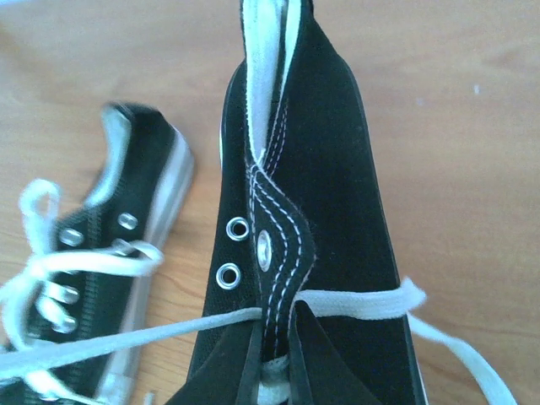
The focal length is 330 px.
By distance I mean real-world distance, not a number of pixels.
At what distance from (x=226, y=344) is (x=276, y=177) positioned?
2.40 inches

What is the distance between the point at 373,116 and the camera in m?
0.234

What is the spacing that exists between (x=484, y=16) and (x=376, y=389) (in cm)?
27.2

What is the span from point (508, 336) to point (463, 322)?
0.019 meters

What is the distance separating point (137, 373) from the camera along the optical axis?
20.4 cm

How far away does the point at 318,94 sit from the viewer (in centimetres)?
12.6

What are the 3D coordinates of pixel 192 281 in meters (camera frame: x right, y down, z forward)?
(-0.052, 0.053, 0.220)

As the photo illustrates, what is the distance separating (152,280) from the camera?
0.753 feet

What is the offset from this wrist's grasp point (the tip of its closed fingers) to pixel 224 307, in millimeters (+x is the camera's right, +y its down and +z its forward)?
(-16, 1, 15)

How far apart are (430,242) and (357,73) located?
141mm

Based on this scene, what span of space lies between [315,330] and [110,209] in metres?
0.188

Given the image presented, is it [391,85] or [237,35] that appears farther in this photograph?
[237,35]

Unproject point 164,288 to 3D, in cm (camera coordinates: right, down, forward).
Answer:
(-7.2, 5.9, 22.4)

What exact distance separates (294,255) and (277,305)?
0.49 inches

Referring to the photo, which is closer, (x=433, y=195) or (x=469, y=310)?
(x=469, y=310)

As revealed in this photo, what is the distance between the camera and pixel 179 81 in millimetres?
313

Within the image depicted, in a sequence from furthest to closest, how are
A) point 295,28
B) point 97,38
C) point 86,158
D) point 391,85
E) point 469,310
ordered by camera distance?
point 97,38 > point 86,158 > point 391,85 > point 469,310 > point 295,28

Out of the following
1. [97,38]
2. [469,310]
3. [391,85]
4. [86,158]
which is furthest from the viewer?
[97,38]

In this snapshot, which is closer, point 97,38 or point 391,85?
point 391,85

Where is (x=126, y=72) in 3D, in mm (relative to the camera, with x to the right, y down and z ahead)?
(-151, -136, 346)

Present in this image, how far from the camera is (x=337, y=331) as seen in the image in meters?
0.103

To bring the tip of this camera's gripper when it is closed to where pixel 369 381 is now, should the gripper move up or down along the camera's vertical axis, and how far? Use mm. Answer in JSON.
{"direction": "down", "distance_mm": 21}

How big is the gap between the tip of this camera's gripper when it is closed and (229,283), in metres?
0.022

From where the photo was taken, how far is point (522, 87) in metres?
0.210

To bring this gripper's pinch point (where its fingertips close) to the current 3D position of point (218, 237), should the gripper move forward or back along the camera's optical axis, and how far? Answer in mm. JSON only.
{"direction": "forward", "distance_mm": 23}

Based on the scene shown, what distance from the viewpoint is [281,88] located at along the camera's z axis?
0.384 feet

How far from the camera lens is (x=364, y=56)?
260mm
